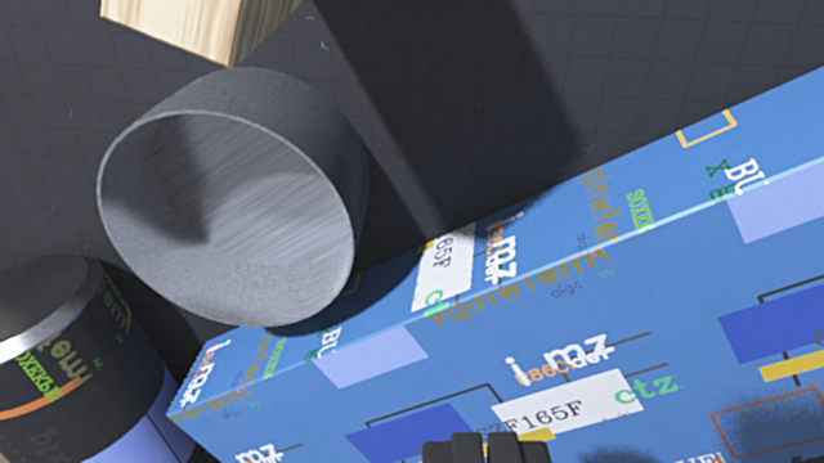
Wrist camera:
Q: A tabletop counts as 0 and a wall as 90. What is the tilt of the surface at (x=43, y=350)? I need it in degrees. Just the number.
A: 52
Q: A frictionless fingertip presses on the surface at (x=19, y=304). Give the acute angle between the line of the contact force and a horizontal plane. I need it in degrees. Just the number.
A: 0
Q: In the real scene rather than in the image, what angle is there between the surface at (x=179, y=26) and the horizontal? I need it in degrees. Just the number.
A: 0
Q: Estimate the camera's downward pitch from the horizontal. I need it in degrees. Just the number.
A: 54
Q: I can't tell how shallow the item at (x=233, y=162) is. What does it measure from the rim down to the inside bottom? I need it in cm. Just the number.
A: 3.0
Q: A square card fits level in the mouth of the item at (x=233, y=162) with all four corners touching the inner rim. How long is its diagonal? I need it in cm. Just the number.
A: 7.8
